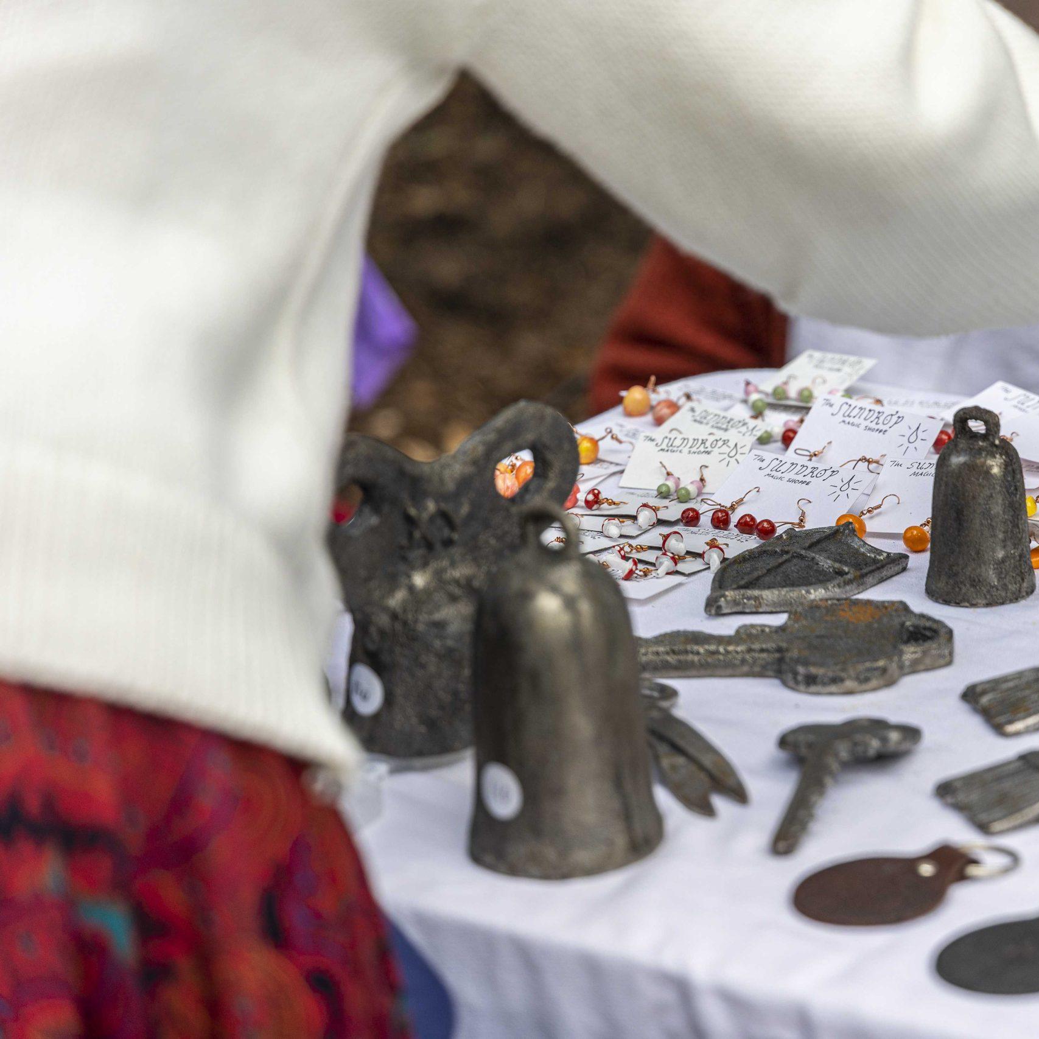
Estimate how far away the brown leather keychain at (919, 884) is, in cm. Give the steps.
Edges: (792, 900), (1018, 863)
Real size ≈ 11.8 cm
Size in the image = sqrt((1018 - 792)^2 + (900 - 863)^2) = 229 px
Focal length ≈ 3950 px
Depth = focal length * real size / size in the image = 3950 * 11.8 / 229 = 203.5 cm
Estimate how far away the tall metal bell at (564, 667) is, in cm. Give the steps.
Edges: (552, 503), (550, 879)
Real size ≈ 19.4 cm
Size in the image = sqrt((552 - 550)^2 + (879 - 503)^2) = 376 px
Depth = focal length * real size / size in the image = 3950 * 19.4 / 376 = 203.8 cm
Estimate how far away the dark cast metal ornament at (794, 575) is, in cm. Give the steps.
Edges: (705, 603), (909, 557)
Real size ≈ 12.6 cm
Size in the image = sqrt((909 - 705)^2 + (603 - 557)^2) = 209 px
Depth = focal length * real size / size in the image = 3950 * 12.6 / 209 = 238.1 cm
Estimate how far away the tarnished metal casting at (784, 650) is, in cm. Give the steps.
Edges: (636, 645), (953, 645)
Real size ≈ 18.1 cm
Size in the image = 953 - 636 = 317 px
Depth = focal length * real size / size in the image = 3950 * 18.1 / 317 = 225.5 cm
